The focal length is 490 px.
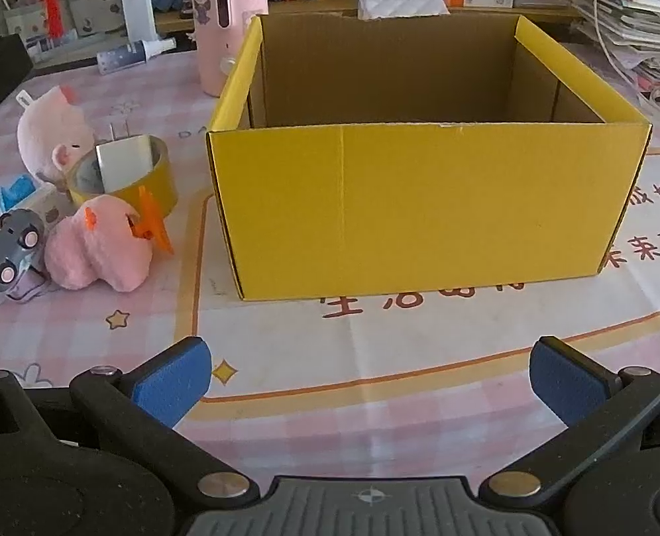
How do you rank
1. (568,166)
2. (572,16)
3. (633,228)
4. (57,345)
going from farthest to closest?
(572,16)
(633,228)
(57,345)
(568,166)

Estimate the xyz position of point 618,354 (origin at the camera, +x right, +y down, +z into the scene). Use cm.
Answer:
(17.1, 5.6, 25.9)

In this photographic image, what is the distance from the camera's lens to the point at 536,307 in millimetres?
291

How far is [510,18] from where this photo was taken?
37.4 cm

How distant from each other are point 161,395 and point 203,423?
0.498 ft

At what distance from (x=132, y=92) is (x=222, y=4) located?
18.2cm

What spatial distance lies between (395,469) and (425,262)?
4.77 inches

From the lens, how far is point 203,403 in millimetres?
253

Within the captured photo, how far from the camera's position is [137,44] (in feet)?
2.00

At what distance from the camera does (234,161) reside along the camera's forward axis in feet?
0.77

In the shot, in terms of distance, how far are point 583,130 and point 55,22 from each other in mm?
717

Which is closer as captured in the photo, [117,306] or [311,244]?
[311,244]

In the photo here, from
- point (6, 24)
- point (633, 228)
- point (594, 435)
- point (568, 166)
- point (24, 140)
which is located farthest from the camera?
point (6, 24)

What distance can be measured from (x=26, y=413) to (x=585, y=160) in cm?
26.6

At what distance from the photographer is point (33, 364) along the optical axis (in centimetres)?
26.7

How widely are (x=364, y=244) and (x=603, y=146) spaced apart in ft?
0.47

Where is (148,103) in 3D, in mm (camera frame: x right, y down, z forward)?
(-214, -186, 525)

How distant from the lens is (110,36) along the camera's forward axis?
73.9 cm

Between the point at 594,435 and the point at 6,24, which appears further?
the point at 6,24

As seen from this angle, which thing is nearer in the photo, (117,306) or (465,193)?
(465,193)

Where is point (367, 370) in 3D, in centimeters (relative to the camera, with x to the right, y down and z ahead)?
(2.0, 5.6, 26.6)

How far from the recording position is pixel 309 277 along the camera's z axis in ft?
0.95

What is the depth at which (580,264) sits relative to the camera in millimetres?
296
